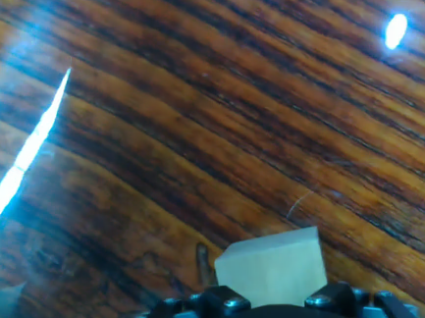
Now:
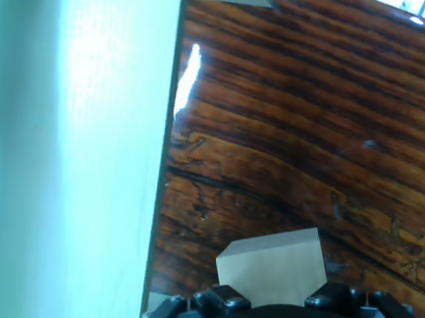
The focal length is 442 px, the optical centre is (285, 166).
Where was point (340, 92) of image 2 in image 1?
[230, 67]
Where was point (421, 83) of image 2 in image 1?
[371, 67]
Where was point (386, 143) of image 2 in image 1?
[301, 165]
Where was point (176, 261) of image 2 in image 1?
out of view
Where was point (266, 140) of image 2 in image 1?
[92, 137]
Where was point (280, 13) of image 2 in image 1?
out of view
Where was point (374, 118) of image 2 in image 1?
[285, 118]
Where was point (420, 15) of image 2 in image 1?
out of view
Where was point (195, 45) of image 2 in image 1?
out of view
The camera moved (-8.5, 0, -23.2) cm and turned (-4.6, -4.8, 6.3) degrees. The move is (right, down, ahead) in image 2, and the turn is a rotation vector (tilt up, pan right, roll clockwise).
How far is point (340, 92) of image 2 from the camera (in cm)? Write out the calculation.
Match in image 1: (230, 67)
Lens distortion: small
Corrected for the turn = (230, 67) rotated by (4.6, 4.8, -6.3) degrees = (254, 35)
Disparity in x = 254 - 340 = -86 px
Pixels from centre = 254 - 285 = -31 px
Depth = (focal length · move right - pixels from centre · move ahead) / disparity = (442 · (-8.5) - (-31) · (-23.2)) / (-86) = (-3757 - 719.2) / (-86) = -4476.2 / (-86) = 52.0 cm
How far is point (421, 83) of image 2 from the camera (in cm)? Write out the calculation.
Match in image 1: (371, 67)
Lens distortion: small
Corrected for the turn = (371, 67) rotated by (4.6, 4.8, -6.3) degrees = (399, 15)
Disparity in y = 15 - 83 = -68 px
Pixels from centre = 15 - 166 = -151 px
Depth = (focal length · move down - pixels from centre · move ahead) / disparity = (442 · 0 - (-151) · (-23.2)) / (-68) = (0 - 3503.2) / (-68) = -3503.2 / (-68) = 51.5 cm
